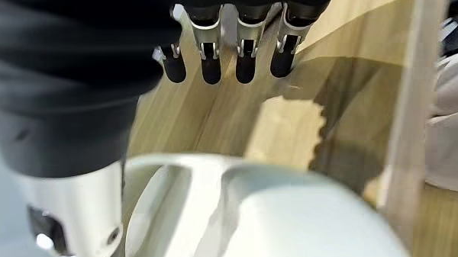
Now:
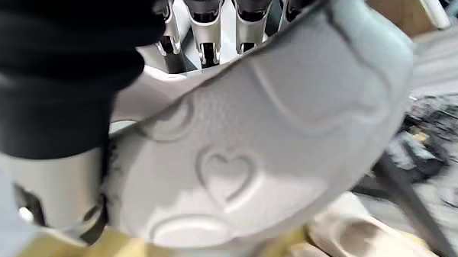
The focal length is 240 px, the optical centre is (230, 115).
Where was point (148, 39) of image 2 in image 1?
on the gripper
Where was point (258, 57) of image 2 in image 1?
moved
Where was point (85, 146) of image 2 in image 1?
on the gripper
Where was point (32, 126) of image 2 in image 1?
on the gripper
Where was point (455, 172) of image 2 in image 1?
out of view
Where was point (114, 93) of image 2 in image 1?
on the gripper
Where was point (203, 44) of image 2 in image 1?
on the gripper
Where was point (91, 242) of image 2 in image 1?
on the gripper
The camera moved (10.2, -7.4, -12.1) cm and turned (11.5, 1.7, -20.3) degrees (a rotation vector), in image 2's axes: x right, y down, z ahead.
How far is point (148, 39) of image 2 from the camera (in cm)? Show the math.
In image 1: it moves with the camera, so can't triangulate
Estimated depth: about 5.7 cm
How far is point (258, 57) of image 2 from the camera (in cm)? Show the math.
In image 1: it moved, so can't triangulate
Estimated depth: about 6.7 cm
